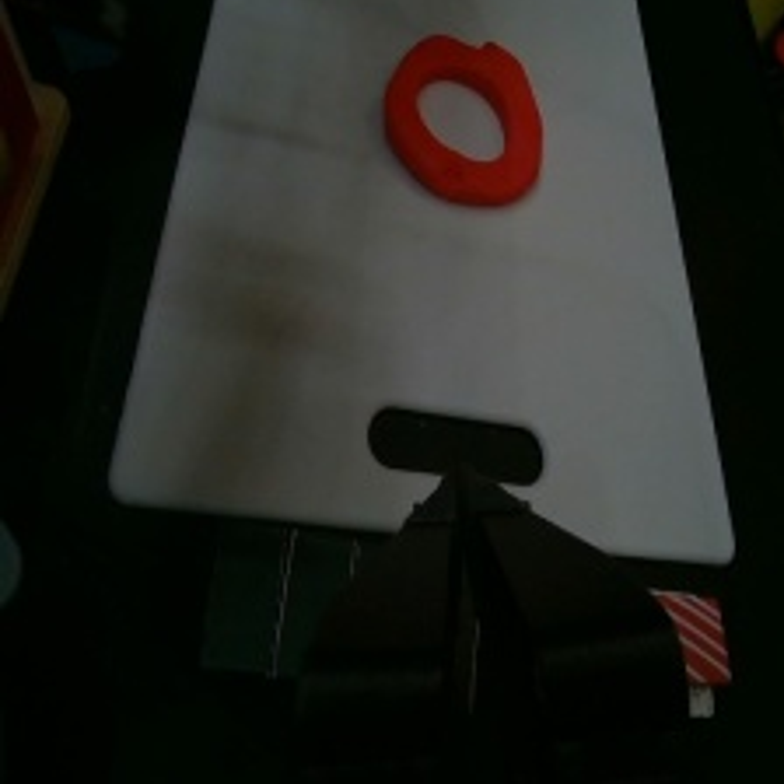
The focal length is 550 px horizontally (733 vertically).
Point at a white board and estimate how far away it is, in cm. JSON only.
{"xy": [316, 309], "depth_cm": 25.3}
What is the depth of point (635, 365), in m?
0.29
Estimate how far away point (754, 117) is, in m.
0.38
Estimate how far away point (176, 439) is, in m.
0.22
